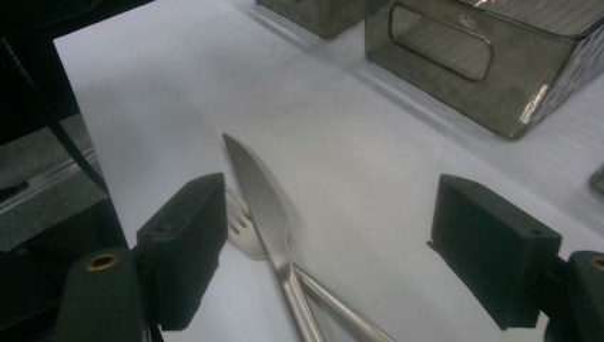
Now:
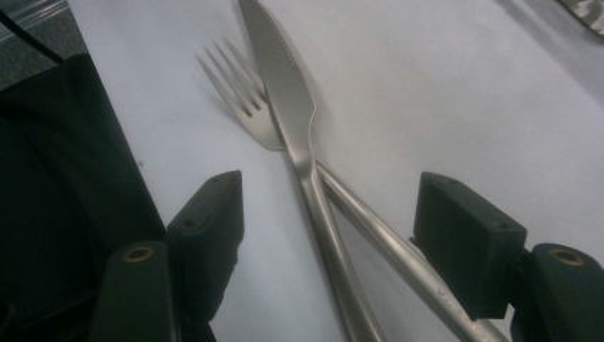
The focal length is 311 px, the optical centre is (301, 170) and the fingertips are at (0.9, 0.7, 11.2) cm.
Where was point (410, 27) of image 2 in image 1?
[362, 148]
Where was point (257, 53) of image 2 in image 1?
[241, 183]
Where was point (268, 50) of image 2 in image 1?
[250, 180]
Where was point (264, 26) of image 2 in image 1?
[246, 161]
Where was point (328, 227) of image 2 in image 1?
[308, 322]
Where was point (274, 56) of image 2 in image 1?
[254, 183]
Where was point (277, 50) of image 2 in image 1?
[256, 178]
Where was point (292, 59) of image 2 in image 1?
[269, 183]
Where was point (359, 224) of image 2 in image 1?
[341, 319]
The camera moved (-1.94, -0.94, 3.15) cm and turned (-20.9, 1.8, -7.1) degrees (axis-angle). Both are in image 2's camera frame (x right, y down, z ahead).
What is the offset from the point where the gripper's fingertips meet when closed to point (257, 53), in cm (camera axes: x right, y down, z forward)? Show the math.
Same point in image 1: (241, 183)
Lens distortion: small
With the camera's turn undone = (241, 183) rotated by (20.9, -1.8, 7.1) degrees = (233, 57)
Parallax in x = 233 − 257 = -24 px
Pixels from centre = 233 − 301 = -68 px
Depth = (focal length × move right − pixels from centre × move ahead) / parallax = (311 × (-1.94) − (-68) × 3.15) / (-24) = (-603.34 − (-214.2)) / (-24) = -389.14 / (-24) = 16.2 cm
Right of the camera = (x − centre x) × depth / focal length = (257 − 301) × 16.2 / 311 = -2.3 cm
Down from the camera = (y − centre y) × depth / focal length = (53 − 170) × 16.2 / 311 = -6.1 cm
Offset = (right, down, depth) − fingertips = (-2.3, -6.1, 16.2) − (0.9, 0.7, 11.2) = (-3.2, -6.8, 5.0) cm
Between the fingers? no
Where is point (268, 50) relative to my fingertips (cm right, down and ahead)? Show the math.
Same point in image 1: (250, 180)
Lens distortion: small
With the camera's turn undone = (250, 180) rotated by (20.9, -1.8, 7.1) degrees = (243, 55)
Parallax in x = 243 − 268 = -25 px
Pixels from centre = 243 − 301 = -58 px
Depth = (focal length × move right − pixels from centre × move ahead) / parallax = (311 × (-1.94) − (-58) × 3.15) / (-25) = (-603.34 − (-182.7)) / (-25) = -420.64 / (-25) = 16.8 cm
Right of the camera = (x − centre x) × depth / focal length = (268 − 301) × 16.8 / 311 = -1.8 cm
Down from the camera = (y − centre y) × depth / focal length = (50 − 170) × 16.8 / 311 = -6.5 cm
Offset = (right, down, depth) − fingertips = (-1.8, -6.5, 16.8) − (0.9, 0.7, 11.2) = (-2.7, -7.2, 5.6) cm
Between the fingers? no
